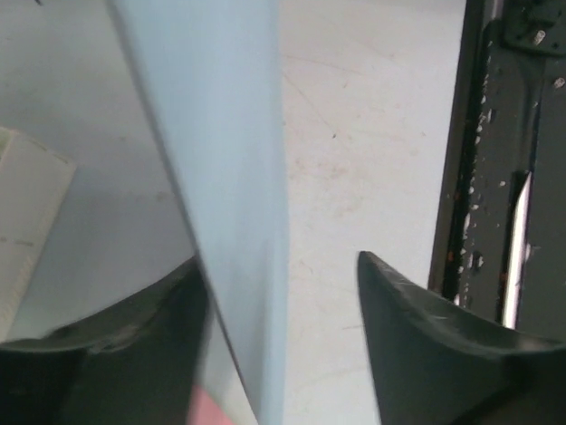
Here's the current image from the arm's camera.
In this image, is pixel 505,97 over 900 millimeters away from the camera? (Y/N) N.
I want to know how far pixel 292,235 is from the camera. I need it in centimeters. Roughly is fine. 37 centimeters.
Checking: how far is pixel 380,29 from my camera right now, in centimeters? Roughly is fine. 42 centimeters.
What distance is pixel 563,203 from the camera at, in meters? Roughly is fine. 0.38 meters.
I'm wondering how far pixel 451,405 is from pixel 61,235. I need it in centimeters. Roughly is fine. 38 centimeters.
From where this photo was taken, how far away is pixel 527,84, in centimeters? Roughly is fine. 41 centimeters.
